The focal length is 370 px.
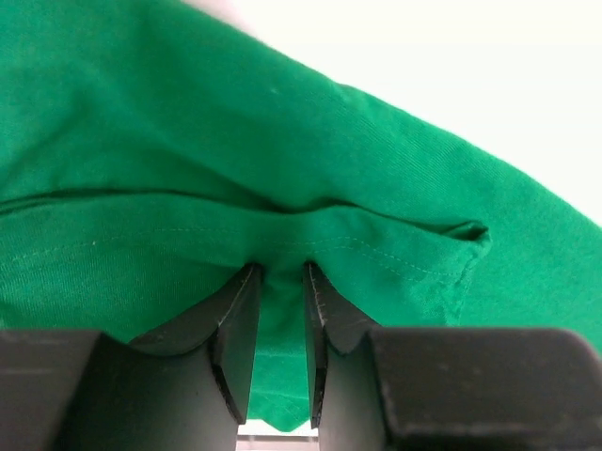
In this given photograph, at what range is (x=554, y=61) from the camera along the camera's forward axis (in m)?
0.104

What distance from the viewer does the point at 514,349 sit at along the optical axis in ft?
0.109

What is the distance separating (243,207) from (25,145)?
67 millimetres

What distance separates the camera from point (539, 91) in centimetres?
11.0

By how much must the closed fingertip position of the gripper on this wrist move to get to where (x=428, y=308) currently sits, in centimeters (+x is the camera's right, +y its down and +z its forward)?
(6.3, 1.7, 0.9)

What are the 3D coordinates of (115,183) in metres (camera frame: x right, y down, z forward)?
(-0.058, -0.015, 0.120)

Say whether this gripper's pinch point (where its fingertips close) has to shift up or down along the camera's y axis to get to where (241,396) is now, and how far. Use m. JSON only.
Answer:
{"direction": "down", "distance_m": 0.026}

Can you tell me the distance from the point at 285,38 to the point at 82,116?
0.063 m

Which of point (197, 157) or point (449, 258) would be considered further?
point (449, 258)

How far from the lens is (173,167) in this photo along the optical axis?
0.120 metres

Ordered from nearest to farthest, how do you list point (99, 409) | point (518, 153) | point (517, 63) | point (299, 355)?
point (99, 409)
point (517, 63)
point (518, 153)
point (299, 355)

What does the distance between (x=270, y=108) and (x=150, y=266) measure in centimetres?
7.2

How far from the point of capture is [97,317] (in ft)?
0.457

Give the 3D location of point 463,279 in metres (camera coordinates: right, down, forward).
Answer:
(0.069, 0.021, 0.151)

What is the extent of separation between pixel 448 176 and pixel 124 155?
0.108 meters

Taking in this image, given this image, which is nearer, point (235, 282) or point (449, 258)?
point (235, 282)

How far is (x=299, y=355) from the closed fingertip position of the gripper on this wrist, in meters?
0.043

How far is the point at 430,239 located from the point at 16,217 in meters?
0.143

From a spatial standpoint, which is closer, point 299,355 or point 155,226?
point 155,226

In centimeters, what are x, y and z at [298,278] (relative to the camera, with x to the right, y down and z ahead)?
(0.2, 2.0, 14.8)

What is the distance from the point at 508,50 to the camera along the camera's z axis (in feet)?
0.331

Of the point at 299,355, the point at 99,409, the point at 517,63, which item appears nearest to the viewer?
the point at 99,409

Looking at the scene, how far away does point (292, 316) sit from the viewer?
15.6cm

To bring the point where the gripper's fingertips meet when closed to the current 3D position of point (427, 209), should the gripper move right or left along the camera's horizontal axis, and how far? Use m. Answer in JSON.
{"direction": "right", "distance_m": 0.054}

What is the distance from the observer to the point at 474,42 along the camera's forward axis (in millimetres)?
99

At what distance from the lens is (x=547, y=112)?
11.5 centimetres

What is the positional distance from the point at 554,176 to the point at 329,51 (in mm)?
96
